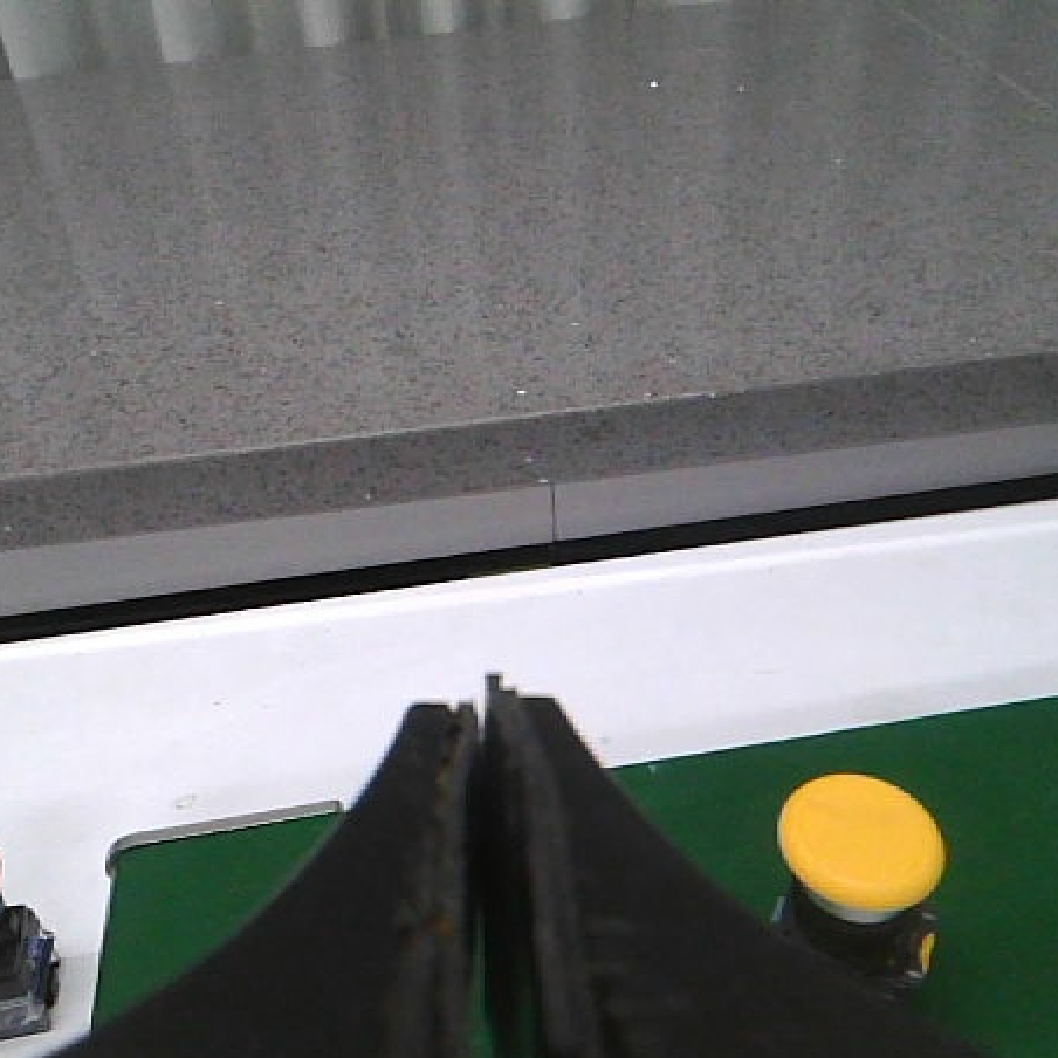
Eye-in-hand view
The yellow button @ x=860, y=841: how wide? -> 37 millimeters.
